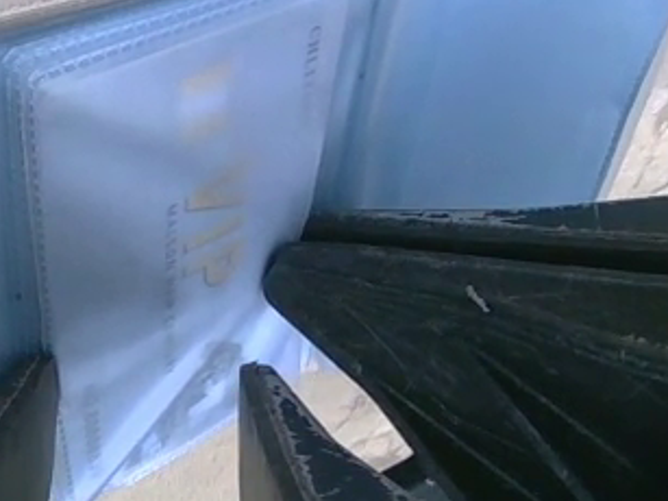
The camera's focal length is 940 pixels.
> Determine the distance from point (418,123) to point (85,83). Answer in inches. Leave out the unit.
2.8
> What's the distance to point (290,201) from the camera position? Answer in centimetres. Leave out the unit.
16.3
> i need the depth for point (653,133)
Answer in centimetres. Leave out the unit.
25.9
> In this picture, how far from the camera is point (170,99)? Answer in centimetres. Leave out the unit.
12.9
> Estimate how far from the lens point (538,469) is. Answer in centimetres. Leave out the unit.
14.5
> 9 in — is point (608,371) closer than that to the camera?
yes
